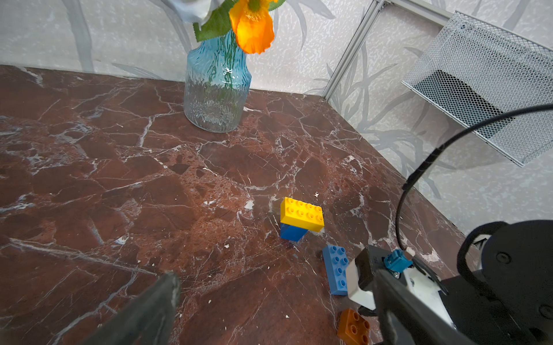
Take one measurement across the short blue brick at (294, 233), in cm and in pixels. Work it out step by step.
Actual span ≈ 3.8 cm
Opposite edges: (280, 230), (303, 236)
Span in the image = sqrt((303 - 280)^2 + (236 - 230)^2) = 24 px
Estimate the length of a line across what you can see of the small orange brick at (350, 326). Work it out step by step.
Actual span ≈ 4.2 cm
Opposite edges: (338, 326), (369, 327)
Span in the image = sqrt((369 - 338)^2 + (327 - 326)^2) = 31 px
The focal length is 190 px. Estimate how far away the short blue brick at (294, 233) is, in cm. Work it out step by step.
Distance = focal length * actual span / span in the image = 190 * 3.8 / 24 = 30.1 cm
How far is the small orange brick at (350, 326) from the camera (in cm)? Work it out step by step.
Distance = focal length * actual span / span in the image = 190 * 4.2 / 31 = 25.7 cm
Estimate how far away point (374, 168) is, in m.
0.605
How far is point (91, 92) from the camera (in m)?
0.357
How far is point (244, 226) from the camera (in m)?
0.302
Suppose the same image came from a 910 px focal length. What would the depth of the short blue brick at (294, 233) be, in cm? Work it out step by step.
Distance = focal length * actual span / span in the image = 910 * 3.8 / 24 = 144.1 cm
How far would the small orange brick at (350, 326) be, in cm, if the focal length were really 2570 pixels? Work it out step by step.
Distance = focal length * actual span / span in the image = 2570 * 4.2 / 31 = 348.2 cm
